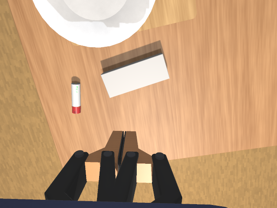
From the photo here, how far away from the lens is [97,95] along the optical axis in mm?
427

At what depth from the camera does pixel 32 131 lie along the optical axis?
1.475m

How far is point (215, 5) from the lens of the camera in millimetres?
372

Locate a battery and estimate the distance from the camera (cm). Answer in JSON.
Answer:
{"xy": [76, 98], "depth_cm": 41.0}

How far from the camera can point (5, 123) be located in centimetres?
145.5

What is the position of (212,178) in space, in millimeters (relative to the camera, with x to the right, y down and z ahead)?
(616, 620, 1611)

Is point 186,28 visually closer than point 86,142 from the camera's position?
Yes

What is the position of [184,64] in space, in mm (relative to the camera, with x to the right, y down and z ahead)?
(97, -84, 406)

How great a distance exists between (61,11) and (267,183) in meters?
1.949

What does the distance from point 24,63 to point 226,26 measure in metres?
1.334

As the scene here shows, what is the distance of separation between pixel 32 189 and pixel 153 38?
178.2 cm

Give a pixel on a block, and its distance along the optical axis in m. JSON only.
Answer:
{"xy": [135, 75], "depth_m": 0.382}

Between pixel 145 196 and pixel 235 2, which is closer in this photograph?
pixel 235 2

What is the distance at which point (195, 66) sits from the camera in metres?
0.408

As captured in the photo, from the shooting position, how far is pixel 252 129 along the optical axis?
453 millimetres

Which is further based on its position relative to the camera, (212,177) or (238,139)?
(212,177)

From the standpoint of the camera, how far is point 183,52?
1.309ft

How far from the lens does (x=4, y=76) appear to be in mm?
1344

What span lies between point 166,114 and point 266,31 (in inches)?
10.27
